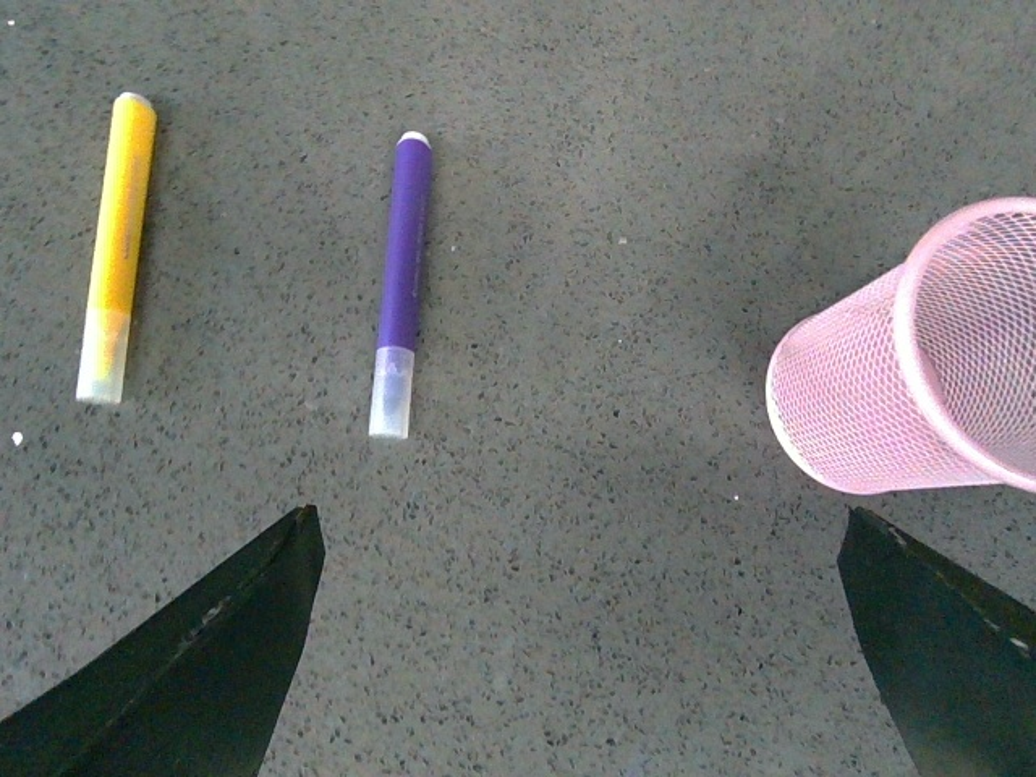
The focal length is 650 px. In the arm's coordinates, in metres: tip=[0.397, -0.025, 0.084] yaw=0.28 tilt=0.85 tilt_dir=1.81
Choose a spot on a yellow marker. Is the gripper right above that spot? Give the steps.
Yellow marker: pixel (131, 144)
Going straight down, the gripper lands at: (511, 580)
Gap right in the image ≈ -0.162 m
Gap up in the image ≈ 0.166 m
Image right, in the arm's axes = (cos(yaw), sin(yaw)) = (cos(0.28), sin(0.28)) = (0.961, 0.276)
Image up, in the arm's axes = (-sin(yaw), cos(yaw)) = (-0.276, 0.961)
Move = gap right · image right + gap up · image up = -0.162 · (0.961, 0.276) + 0.166 · (-0.276, 0.961) = (-0.201, 0.115) m
Goal = tip + move = (0.397, -0.025) + (-0.201, 0.115) = (0.196, 0.090) m
Length of the move = √((-0.201)² + 0.115²) = 0.232 m
Lined up (within 0.02 m)? 0.232 ≥ 0.02, so no
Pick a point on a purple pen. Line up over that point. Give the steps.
Purple pen: pixel (411, 185)
Going straight down, the gripper lands at: (511, 580)
Gap right in the image ≈ -0.047 m
Gap up in the image ≈ 0.157 m
Image right, in the arm's axes = (cos(yaw), sin(yaw)) = (cos(0.28), sin(0.28)) = (0.961, 0.276)
Image up, in the arm's axes = (-sin(yaw), cos(yaw)) = (-0.276, 0.961)
Move = gap right · image right + gap up · image up = -0.047 · (0.961, 0.276) + 0.157 · (-0.276, 0.961) = (-0.088, 0.138) m
Goal = tip + move = (0.397, -0.025) + (-0.088, 0.138) = (0.309, 0.113) m
Length of the move = √((-0.088)² + 0.138²) = 0.164 m
Already lined up (within 0.02 m)? 0.164 ≥ 0.02, so no
